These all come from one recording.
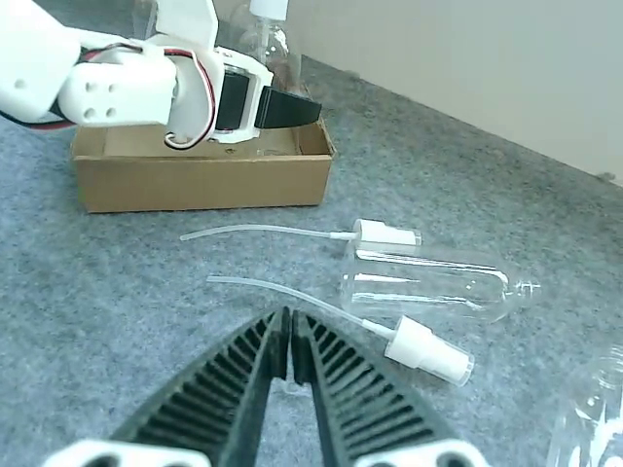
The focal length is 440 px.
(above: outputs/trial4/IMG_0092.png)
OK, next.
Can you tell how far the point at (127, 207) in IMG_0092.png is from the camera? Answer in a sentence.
The point at (127, 207) in IMG_0092.png has a depth from the camera of 11 inches.

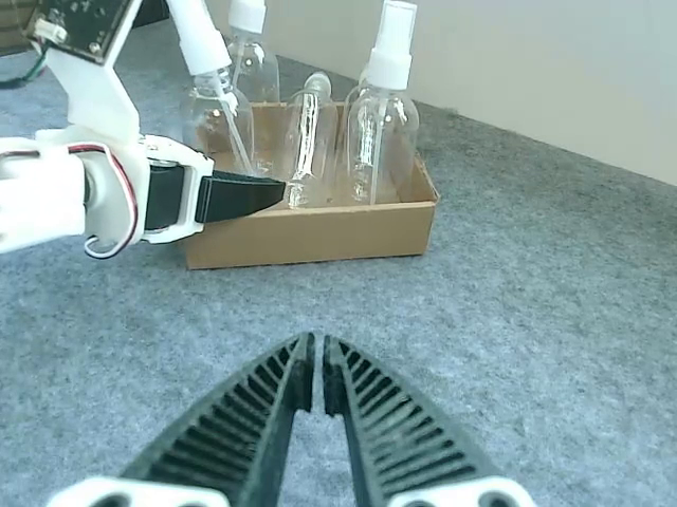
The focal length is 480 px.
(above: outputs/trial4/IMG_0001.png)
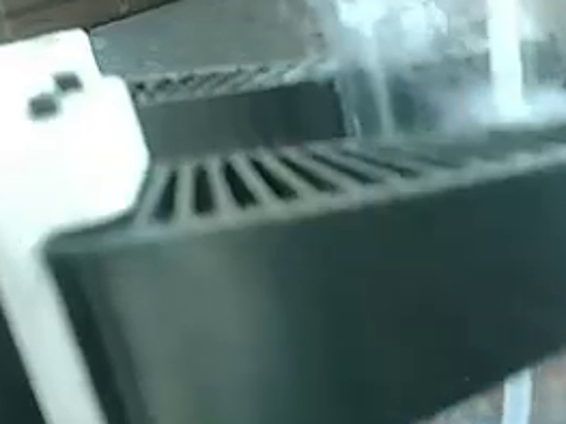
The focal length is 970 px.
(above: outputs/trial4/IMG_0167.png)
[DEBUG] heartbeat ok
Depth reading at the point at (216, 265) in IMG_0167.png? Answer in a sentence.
The point at (216, 265) in IMG_0167.png has a depth from the camera of 3 inches.

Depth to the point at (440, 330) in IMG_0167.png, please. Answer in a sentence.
The distance between the lens and the point at (440, 330) in IMG_0167.png is 3 inches.

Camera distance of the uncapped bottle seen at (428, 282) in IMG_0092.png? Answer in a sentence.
The camera sees the uncapped bottle seen at (428, 282) in IMG_0092.png at a depth of 11 inches.

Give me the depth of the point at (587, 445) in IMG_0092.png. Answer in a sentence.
The distance between the lens and the point at (587, 445) in IMG_0092.png is 8 inches.

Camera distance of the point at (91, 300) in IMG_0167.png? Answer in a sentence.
From the lens, the point at (91, 300) in IMG_0167.png is about 3 inches away.

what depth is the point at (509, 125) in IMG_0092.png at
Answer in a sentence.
From the lens, the point at (509, 125) in IMG_0092.png is about 17 inches away.

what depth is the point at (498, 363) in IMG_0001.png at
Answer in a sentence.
The camera sees the point at (498, 363) in IMG_0001.png at a depth of 10 inches.

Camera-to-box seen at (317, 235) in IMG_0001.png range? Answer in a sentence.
The box seen at (317, 235) in IMG_0001.png lies at roughly 11 inches from the camera.

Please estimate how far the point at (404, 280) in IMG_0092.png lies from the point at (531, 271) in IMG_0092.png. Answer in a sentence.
The distance of the point at (404, 280) in IMG_0092.png from the point at (531, 271) in IMG_0092.png is about 4 inches.

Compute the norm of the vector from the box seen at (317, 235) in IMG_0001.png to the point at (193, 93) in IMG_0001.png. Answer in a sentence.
Measured point to point, the box seen at (317, 235) in IMG_0001.png and the point at (193, 93) in IMG_0001.png are 4 inches apart.

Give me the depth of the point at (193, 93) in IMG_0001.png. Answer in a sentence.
The point at (193, 93) in IMG_0001.png has a depth from the camera of 10 inches.

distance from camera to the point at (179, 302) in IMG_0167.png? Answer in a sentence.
The distance from the camera to the point at (179, 302) in IMG_0167.png is 3 inches.

